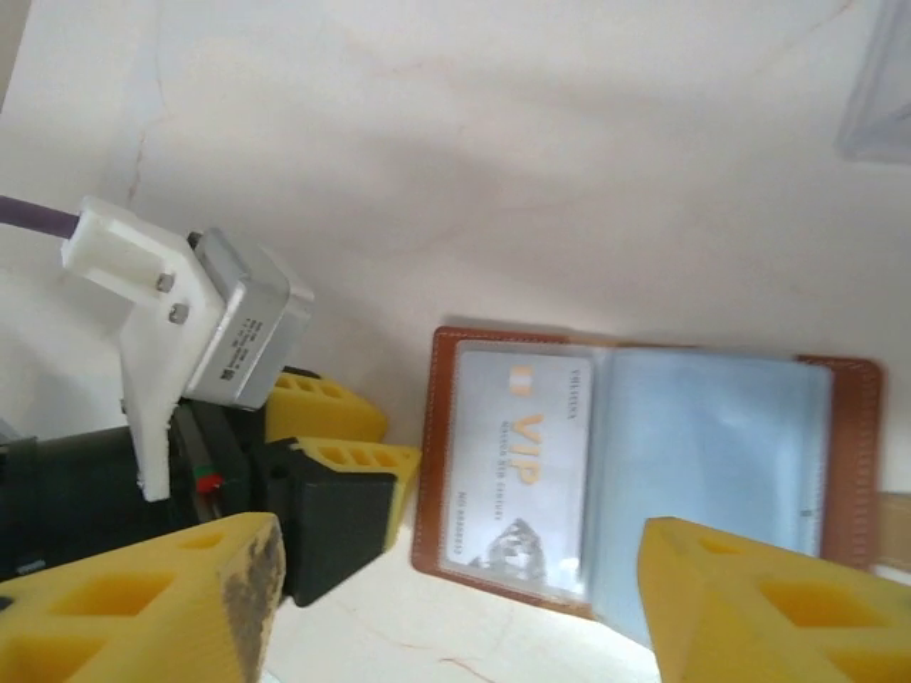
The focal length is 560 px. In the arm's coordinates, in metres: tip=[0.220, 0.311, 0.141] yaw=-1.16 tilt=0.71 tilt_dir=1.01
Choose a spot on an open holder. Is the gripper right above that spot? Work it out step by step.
Open holder: pixel (634, 471)
Where the gripper would land: (606, 465)
Offset right in the picture ≈ 0.010 m
Offset up in the picture ≈ -0.002 m
Picture right, in the arm's axes = (cos(yaw), sin(yaw)) = (cos(-1.16), sin(-1.16)) = (0.399, -0.917)
Picture up, in the arm's axes = (-sin(yaw), cos(yaw)) = (0.917, 0.399)
Move = offset right × picture right + offset up × picture up = 0.010 × (0.399, -0.917) + (-0.002) × (0.917, 0.399) = (0.002, -0.010) m
New position = tip + move = (0.220, 0.311) + (0.002, -0.010) = (0.222, 0.301) m
Distance to move = √(0.002² + (-0.010)²) = 0.010 m
Lined up (within 0.02 m)? 0.010 < 0.02, so yes
